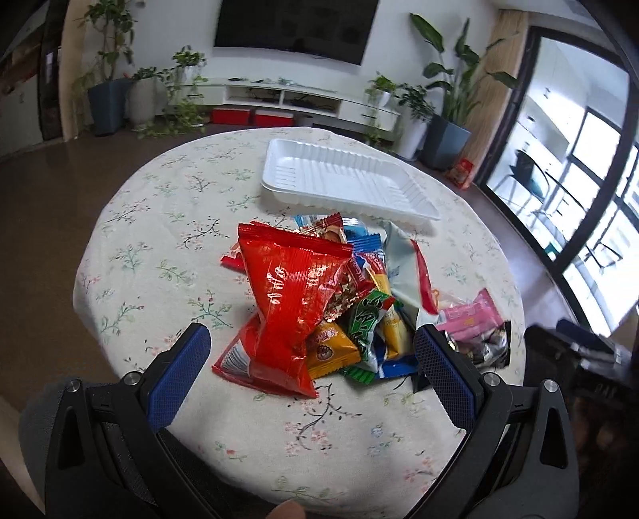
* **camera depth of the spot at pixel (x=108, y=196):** 1.01 m
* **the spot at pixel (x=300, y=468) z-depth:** 0.12 m
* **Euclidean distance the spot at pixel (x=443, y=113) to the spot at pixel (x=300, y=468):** 2.60 m
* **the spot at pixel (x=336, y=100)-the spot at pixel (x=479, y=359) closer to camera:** the spot at pixel (x=479, y=359)
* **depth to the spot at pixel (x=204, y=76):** 1.65 m
